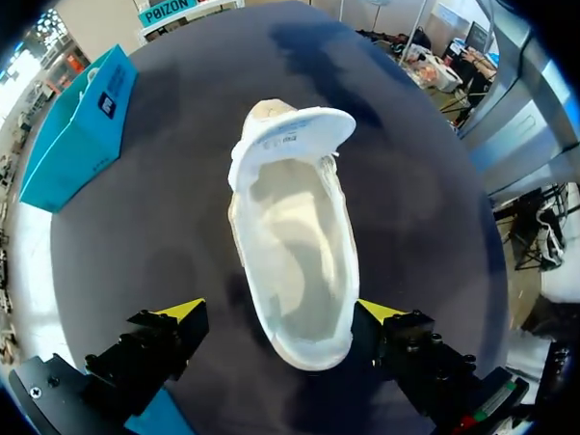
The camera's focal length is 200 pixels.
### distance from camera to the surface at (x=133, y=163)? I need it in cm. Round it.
Around 27 cm.

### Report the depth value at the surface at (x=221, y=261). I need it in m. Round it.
Around 0.23 m.

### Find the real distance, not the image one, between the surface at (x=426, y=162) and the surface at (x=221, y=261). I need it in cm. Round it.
Around 34 cm.

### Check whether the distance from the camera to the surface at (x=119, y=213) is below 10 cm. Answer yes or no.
No.

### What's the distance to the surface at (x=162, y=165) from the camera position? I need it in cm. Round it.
Around 27 cm.

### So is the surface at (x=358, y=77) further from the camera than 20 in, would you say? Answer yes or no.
No.

